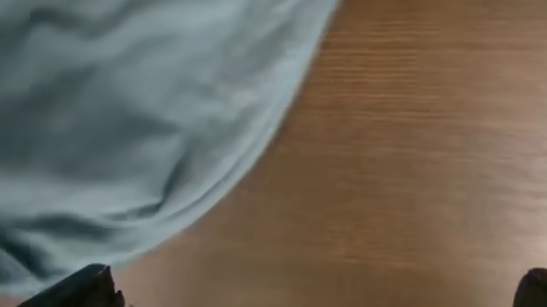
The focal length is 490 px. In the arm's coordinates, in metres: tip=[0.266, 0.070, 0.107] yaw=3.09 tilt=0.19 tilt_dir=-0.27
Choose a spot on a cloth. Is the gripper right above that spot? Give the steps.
Cloth: at (76, 44)
Going straight down, the gripper lands at: (371, 90)
Error right in the picture ≈ -0.136 m
Error up in the picture ≈ 0.012 m
Picture right, in the arm's axes = (cos(yaw), sin(yaw)) = (cos(3.09), sin(3.09)) = (-0.999, 0.052)
Picture up, in the arm's axes = (-sin(yaw), cos(yaw)) = (-0.052, -0.999)
Move = error right · picture right + error up · picture up = -0.136 · (-0.999, 0.052) + 0.012 · (-0.052, -0.999) = (0.135, -0.019) m
Goal = tip + move = (0.266, 0.070) + (0.135, -0.019) = (0.401, 0.051) m
Length of the move = √(0.135² + (-0.019)²) = 0.136 m
Lined up (within 0.02 m)? 0.136 ≥ 0.02, so no
